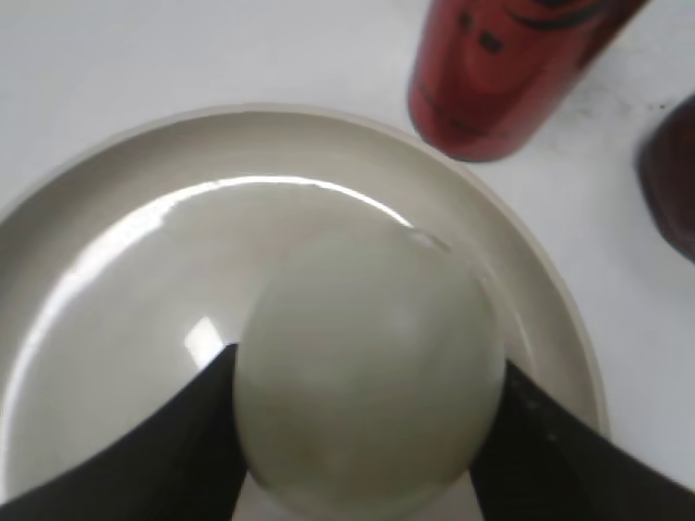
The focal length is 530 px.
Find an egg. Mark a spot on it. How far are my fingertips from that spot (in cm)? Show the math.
Where the fingertips would meet: pixel (360, 389), depth ≈ 12.0 cm
Egg: pixel (370, 375), depth ≈ 8.9 cm
Ahead = object depth − fingertip depth = 8.9 − 12.0 = -3.1 cm
Right of the fingertips ≈ 0.1 cm
Down from the fingertips ≈ -1.1 cm
Distance = √(ahead² + right² + down²) = √((-3.1)² + 0.1² + (-1.1)²) = 3.3 cm
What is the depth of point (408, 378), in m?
0.089
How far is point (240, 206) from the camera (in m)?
0.174
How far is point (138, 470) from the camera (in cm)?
7.2
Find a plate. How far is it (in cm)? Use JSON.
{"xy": [98, 207], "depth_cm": 16.8}
